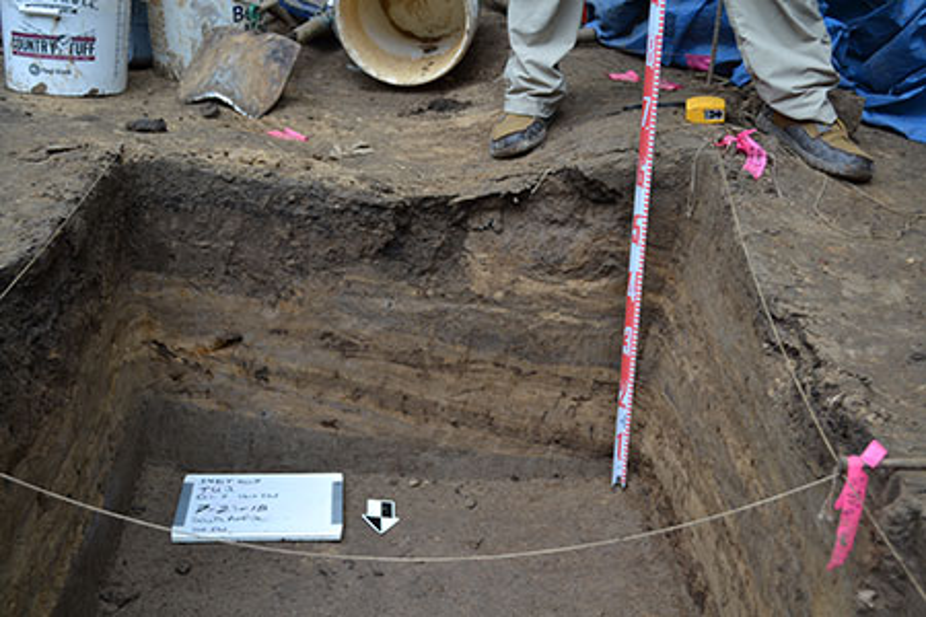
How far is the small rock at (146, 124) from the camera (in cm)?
318.8
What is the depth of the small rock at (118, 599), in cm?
263.9
